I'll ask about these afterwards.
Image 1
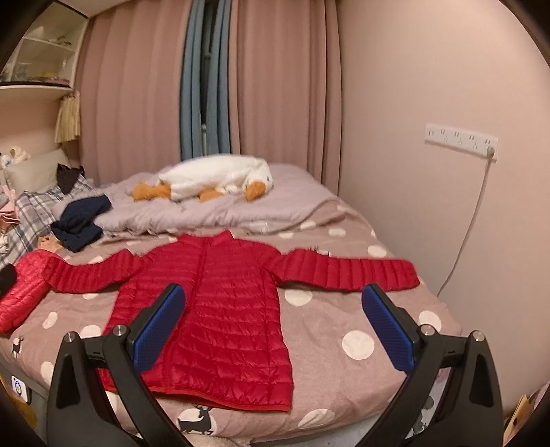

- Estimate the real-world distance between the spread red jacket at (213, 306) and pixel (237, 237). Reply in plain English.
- Close to 0.320 m.
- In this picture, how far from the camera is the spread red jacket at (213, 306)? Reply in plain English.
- Close to 0.384 m.
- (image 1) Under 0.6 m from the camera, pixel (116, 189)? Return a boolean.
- False
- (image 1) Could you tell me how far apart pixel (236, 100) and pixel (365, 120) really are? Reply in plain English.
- It comes to 0.856 m.
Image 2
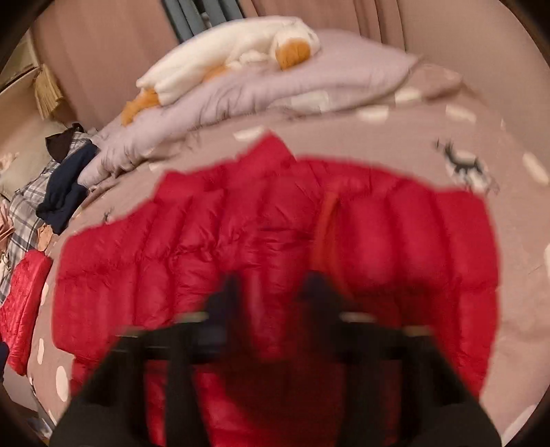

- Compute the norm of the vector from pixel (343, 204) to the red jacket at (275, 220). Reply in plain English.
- I get 0.050 m.
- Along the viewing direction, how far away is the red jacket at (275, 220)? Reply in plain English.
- Around 0.146 m.
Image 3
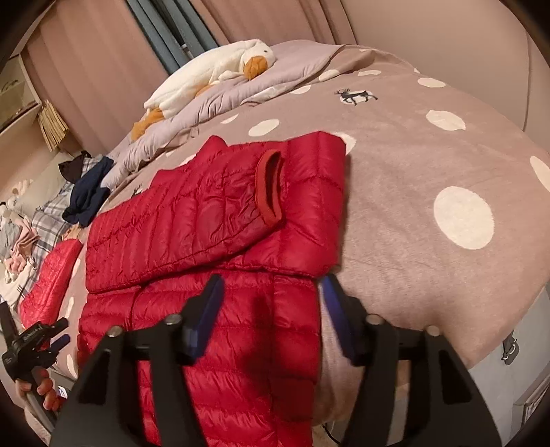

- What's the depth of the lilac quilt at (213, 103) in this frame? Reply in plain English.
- It's roughly 0.500 m from the lens.
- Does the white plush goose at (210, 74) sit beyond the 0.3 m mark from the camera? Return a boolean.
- True
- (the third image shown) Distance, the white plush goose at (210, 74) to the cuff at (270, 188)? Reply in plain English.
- Best guess: 0.686 m.
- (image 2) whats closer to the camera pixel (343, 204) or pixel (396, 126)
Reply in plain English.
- It looks like pixel (343, 204) is nearer.
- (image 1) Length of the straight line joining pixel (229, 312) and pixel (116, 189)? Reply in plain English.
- I'd say 1.215 m.
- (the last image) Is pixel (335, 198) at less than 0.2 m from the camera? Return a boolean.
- True
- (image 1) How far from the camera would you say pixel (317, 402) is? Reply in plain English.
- I'd estimate 0.227 m.
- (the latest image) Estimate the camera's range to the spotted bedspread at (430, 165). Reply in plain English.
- Approximately 0.169 m.
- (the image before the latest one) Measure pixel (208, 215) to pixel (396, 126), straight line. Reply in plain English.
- Just about 0.249 m.
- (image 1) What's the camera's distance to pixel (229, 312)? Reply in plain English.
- 0.373 m.
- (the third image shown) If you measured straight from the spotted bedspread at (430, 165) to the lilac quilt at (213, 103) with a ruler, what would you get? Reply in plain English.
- About 0.544 m.
